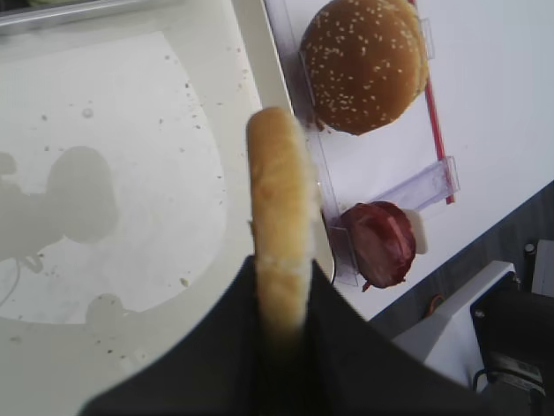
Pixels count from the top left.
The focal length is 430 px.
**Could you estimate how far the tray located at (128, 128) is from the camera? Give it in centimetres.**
26.2 cm

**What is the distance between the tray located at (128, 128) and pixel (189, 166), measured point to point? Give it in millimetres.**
45 mm

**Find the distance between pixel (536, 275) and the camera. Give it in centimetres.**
179.0 cm

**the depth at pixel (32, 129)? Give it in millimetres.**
234 mm

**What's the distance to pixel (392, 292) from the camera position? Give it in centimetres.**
41.0 cm

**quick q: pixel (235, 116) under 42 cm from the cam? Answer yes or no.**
Yes

